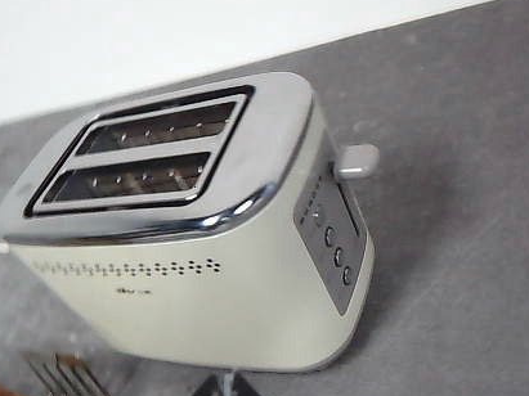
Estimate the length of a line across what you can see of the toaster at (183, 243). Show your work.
True span: about 21.9 cm
Edges: (179, 361), (190, 88)
Span in pixels = sqrt((190 - 179)^2 + (361 - 88)^2) = 273 px
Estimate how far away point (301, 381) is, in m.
0.454
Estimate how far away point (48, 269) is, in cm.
43.7
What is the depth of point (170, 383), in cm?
50.9
